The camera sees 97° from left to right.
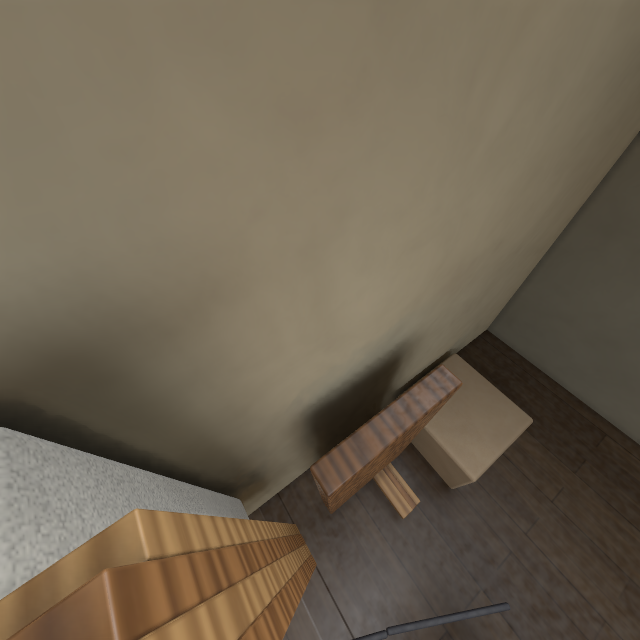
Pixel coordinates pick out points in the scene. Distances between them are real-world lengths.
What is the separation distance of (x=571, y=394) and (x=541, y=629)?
58.71 inches

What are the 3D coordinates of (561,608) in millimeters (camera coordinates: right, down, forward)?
(1289, 1540, 1497)

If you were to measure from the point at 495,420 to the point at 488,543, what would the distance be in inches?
28.29

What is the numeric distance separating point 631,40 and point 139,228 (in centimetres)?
123.8

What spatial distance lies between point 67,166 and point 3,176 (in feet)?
0.155

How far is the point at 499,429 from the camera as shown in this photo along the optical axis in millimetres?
1687

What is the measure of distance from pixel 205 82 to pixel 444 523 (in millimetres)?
2263

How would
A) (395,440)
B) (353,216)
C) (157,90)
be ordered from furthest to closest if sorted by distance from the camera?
(395,440), (353,216), (157,90)

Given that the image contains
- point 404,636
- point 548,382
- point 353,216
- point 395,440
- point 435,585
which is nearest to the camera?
point 353,216

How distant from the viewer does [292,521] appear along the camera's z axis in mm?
1768

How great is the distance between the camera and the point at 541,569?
159.1 cm

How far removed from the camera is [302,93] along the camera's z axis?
0.343 meters

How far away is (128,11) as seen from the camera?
0.227 metres

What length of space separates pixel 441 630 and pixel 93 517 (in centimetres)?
196.4

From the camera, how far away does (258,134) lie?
344 millimetres

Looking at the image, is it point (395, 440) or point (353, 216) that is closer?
point (353, 216)

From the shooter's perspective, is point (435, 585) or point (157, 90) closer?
point (157, 90)

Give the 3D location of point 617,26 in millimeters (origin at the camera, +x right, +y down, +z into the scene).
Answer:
(678, -669, 640)

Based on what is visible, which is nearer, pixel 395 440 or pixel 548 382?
pixel 395 440

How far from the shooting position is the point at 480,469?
1.566 meters

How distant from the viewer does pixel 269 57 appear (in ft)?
0.986

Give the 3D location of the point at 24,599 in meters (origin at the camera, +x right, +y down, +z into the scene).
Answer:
(-0.209, 0.198, 0.198)

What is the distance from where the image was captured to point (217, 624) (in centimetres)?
24.4
